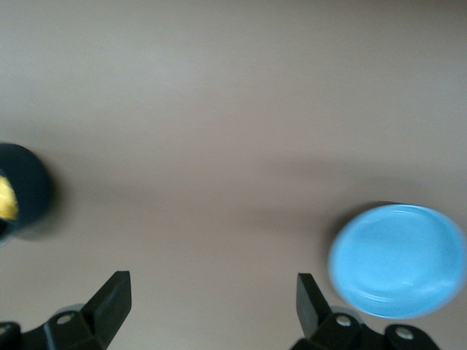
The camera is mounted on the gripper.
### How far should the hand move laterally to line up with the flat light-blue plate at (398, 260) in mm? Answer in a sentence.
Relative to the jaws, the side-to-side position of the flat light-blue plate at (398, 260) is 277 mm to the right.

### the depth at the flat light-blue plate at (398, 260) in mm? Answer in a sentence.
The camera is separated from the flat light-blue plate at (398, 260) by 454 mm.

